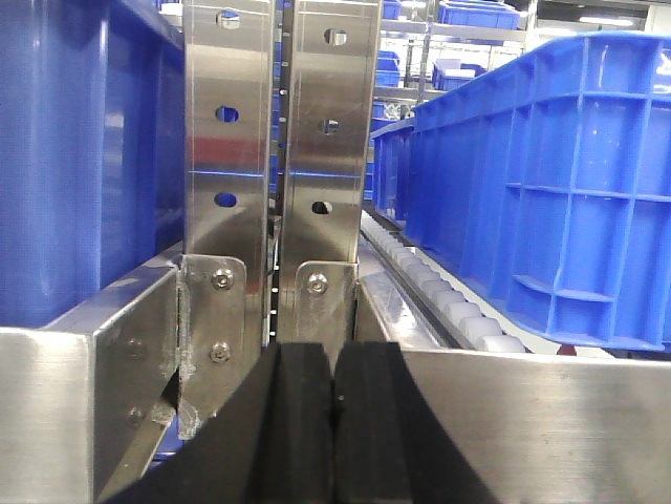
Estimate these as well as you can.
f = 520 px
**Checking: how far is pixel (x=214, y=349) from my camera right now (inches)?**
10.5 inches

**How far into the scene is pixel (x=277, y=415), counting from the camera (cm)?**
8.6 centimetres

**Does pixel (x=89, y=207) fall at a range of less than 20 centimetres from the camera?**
nope

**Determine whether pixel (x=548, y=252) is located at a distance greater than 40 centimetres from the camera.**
nope

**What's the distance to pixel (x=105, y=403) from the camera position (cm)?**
20.4 centimetres

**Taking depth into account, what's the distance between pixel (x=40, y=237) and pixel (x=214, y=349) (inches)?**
3.8 inches

